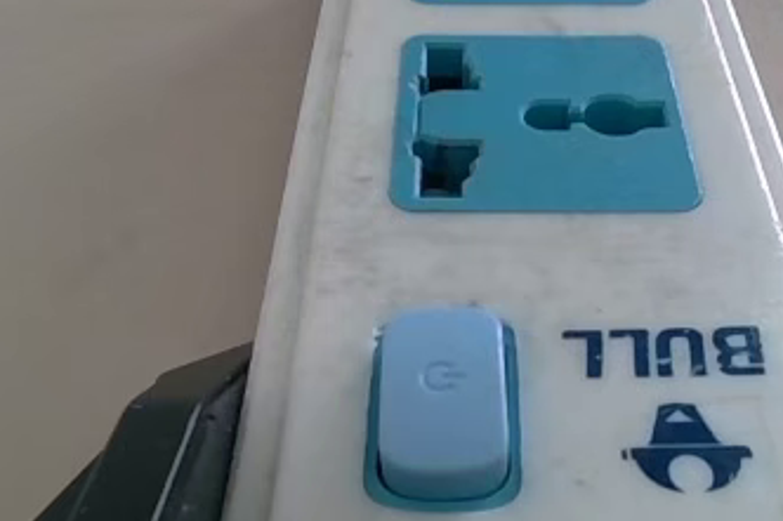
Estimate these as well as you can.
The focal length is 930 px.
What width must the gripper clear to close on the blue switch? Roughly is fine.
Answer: approximately 1 cm
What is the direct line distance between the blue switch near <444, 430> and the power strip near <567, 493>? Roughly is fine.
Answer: approximately 1 cm
